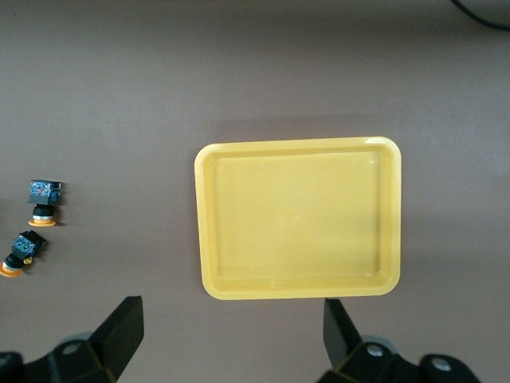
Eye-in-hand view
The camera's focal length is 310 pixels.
The yellow tray located at (300, 215) lies ahead of the gripper tips, along the gripper axis, by 37 centimetres.
The left-right offset of the yellow tray located at (300, 215) with respect to the end effector is 9 centimetres to the right.
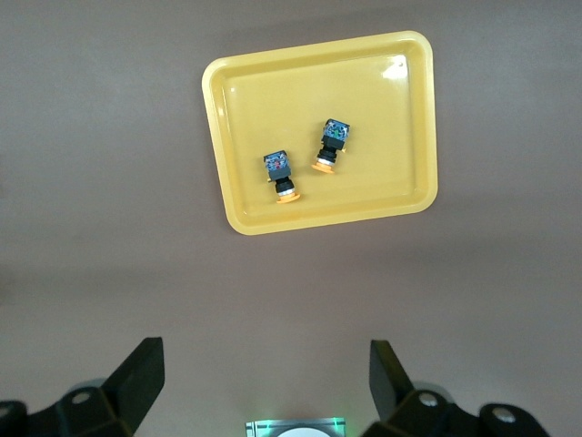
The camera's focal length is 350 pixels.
The yellow tray located at (271, 100) lies ahead of the gripper tips, along the gripper axis, by 40 centimetres.
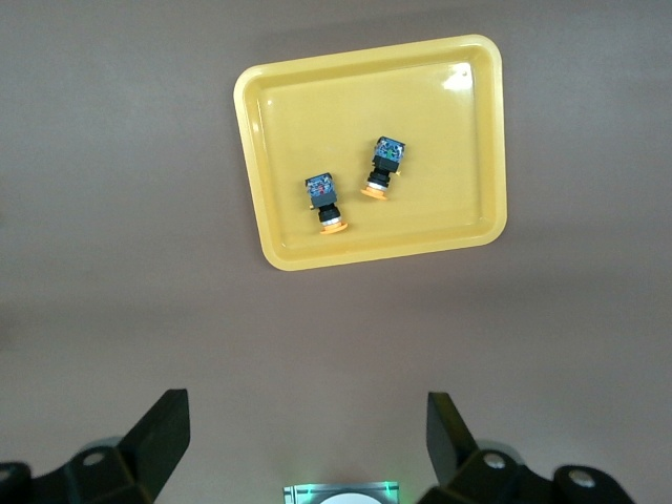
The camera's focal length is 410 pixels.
The yellow tray located at (313, 114) lies ahead of the gripper tips, along the gripper axis, by 39 centimetres.
